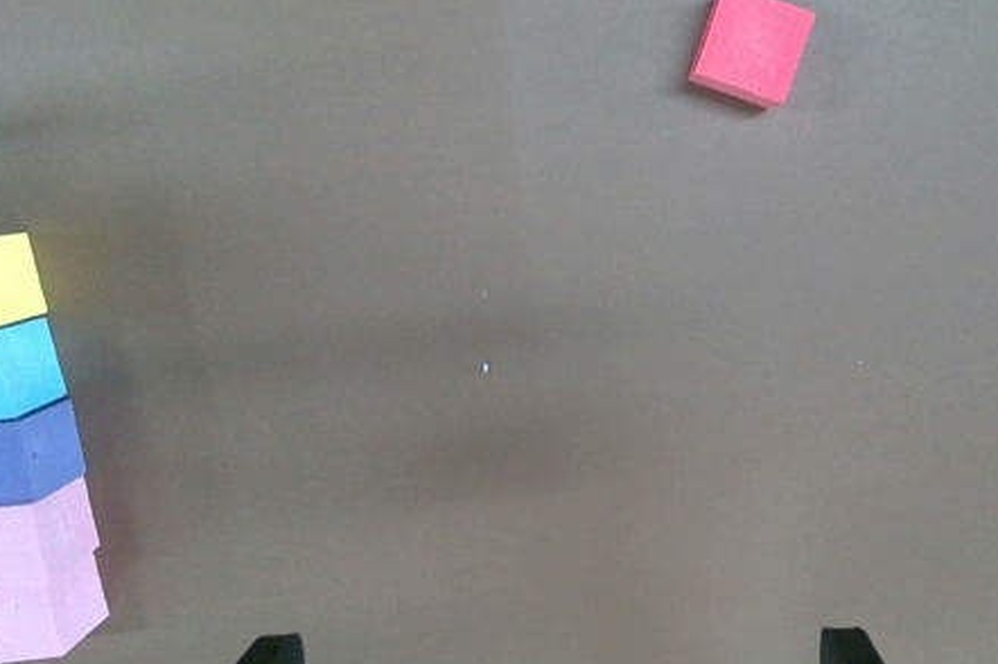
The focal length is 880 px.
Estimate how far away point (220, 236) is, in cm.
63.1
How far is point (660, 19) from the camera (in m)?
0.600
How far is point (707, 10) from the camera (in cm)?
59.9
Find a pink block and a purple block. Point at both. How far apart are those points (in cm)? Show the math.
Pink block: at (755, 41), depth ≈ 54.8 cm
Purple block: at (12, 461), depth ≈ 60.0 cm
Gap in the image plane ≈ 57.5 cm
Depth gap = 60.0 − 54.8 = 5.2 cm
Distance = √(gap in the image plane² + depth gap²) = √(57.5² + 5.2²) = 57.7 cm
